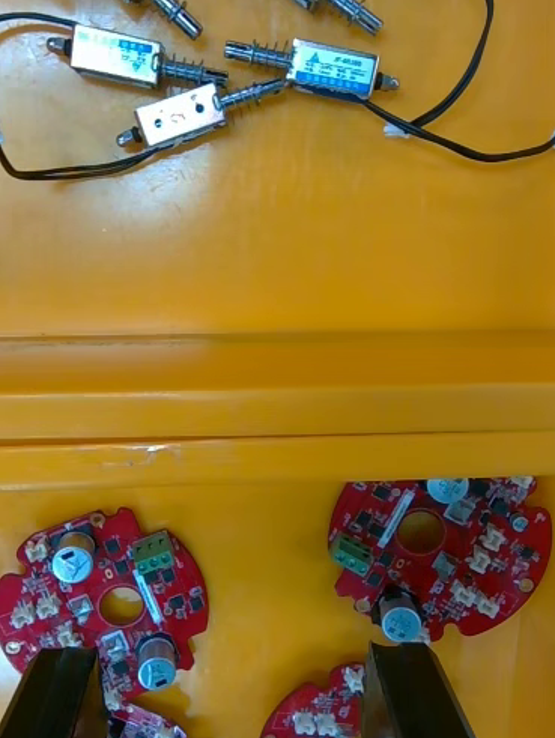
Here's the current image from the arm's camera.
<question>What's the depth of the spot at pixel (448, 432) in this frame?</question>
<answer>18.3 centimetres from the camera.</answer>
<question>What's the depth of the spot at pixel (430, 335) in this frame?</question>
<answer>23.7 centimetres from the camera.</answer>
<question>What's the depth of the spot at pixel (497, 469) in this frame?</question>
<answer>18.7 centimetres from the camera.</answer>
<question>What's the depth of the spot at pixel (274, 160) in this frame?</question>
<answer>22.3 centimetres from the camera.</answer>
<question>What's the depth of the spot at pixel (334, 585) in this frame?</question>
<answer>26.5 centimetres from the camera.</answer>
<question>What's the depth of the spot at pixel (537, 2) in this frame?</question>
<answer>21.6 centimetres from the camera.</answer>
